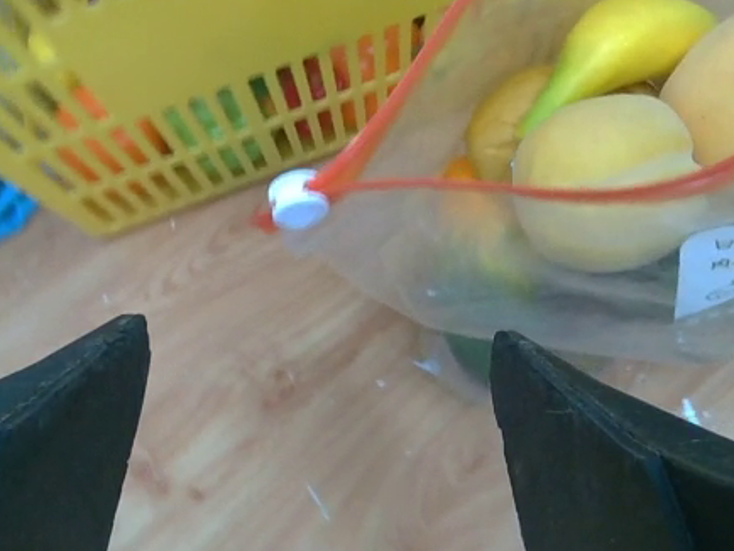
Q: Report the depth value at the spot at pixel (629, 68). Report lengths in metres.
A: Approximately 0.248 m.
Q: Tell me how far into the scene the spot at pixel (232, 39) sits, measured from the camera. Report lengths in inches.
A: Approximately 11.8 in.
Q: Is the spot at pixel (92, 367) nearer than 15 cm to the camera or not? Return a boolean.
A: True
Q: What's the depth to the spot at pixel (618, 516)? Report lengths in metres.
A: Approximately 0.087 m.
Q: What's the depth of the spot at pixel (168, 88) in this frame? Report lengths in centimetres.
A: Approximately 31.2 cm.
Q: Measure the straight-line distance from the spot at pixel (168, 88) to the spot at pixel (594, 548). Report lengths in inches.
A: Approximately 11.1 in.
